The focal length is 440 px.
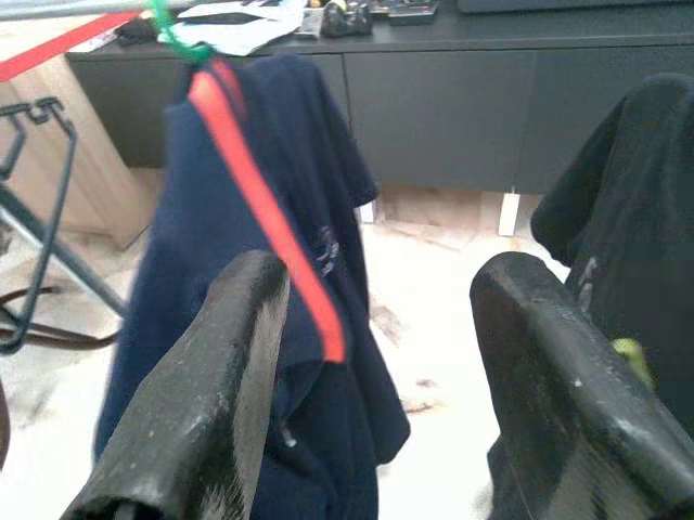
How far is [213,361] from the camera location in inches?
2.40

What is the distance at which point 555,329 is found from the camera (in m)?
0.067

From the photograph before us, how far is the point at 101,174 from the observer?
4.084 ft

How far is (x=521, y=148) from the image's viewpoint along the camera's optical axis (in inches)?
35.41

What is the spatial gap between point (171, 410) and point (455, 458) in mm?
846

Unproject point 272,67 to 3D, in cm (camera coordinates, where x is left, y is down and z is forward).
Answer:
(5.2, -13.7, 30.2)

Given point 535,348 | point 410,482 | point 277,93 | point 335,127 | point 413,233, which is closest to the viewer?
point 535,348

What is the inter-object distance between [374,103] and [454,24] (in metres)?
0.219

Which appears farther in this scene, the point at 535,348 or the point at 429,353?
the point at 429,353

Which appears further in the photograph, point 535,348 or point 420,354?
point 420,354

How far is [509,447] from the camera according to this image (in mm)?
81

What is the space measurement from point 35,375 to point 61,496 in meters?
0.359

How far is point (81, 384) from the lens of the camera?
102.8 cm

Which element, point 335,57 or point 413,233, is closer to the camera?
point 335,57

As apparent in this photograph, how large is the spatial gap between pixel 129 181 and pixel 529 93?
3.748 feet

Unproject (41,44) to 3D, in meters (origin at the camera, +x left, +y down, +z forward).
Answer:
(0.394, -0.281, 0.555)

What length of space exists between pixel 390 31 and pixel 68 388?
1088mm

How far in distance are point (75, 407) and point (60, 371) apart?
139mm

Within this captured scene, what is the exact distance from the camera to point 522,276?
0.282 ft

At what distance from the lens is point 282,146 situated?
0.304m

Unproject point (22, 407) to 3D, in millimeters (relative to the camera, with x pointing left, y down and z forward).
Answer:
(760, 340, 1007)

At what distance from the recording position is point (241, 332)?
0.218 feet

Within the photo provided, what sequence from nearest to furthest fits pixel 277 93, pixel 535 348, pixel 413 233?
pixel 535 348 → pixel 277 93 → pixel 413 233
